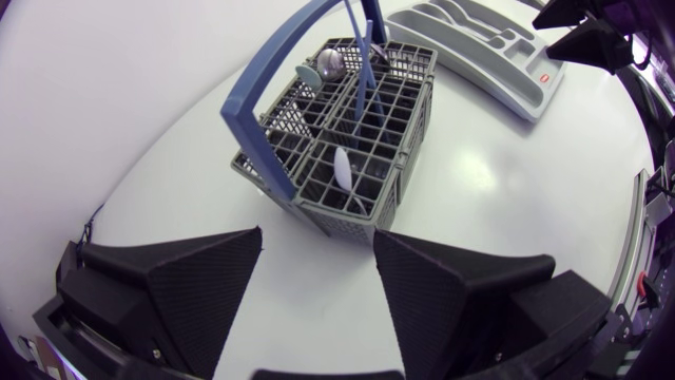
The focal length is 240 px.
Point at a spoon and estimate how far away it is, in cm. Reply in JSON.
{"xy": [329, 61], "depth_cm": 22.5}
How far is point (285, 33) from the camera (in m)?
0.125
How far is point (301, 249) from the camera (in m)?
0.282
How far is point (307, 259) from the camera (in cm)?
27.4
